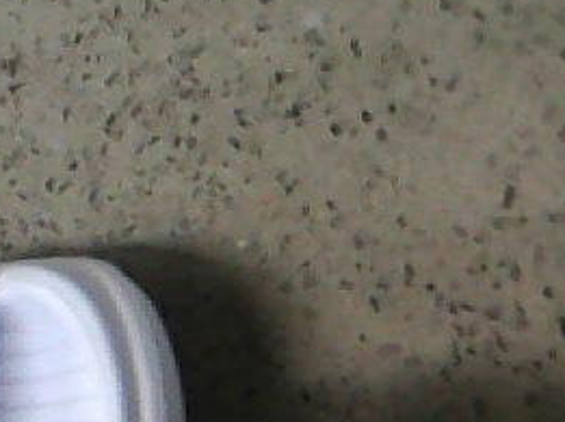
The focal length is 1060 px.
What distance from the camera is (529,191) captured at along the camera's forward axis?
16.8 centimetres

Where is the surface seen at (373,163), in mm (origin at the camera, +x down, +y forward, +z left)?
(-8, 180, -15)

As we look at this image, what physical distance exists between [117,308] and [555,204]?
6.8 centimetres

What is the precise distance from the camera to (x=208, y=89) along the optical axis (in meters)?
0.198

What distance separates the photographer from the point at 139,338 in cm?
15.8

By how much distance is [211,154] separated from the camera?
0.638 feet

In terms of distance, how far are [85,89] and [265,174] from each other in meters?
0.046

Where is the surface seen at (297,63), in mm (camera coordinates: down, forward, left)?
(-26, 191, -3)

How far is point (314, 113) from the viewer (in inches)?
7.36

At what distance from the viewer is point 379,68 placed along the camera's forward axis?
18.4 centimetres

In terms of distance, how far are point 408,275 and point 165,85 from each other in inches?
2.43

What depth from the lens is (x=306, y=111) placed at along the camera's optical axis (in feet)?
0.616

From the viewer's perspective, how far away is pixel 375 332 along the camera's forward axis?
173 millimetres

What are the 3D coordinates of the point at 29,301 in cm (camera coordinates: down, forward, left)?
(1.5, 17.2, 4.2)

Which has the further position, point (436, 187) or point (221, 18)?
point (221, 18)

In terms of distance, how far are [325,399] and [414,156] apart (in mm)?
42

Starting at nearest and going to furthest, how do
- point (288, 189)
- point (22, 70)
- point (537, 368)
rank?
point (537, 368) < point (288, 189) < point (22, 70)

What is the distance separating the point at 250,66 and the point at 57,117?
0.142ft

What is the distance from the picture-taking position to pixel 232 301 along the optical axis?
0.609ft

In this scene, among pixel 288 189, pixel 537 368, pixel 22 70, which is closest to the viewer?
pixel 537 368

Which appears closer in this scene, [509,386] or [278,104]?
[509,386]

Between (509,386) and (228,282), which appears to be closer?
(509,386)

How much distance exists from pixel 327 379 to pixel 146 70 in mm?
71
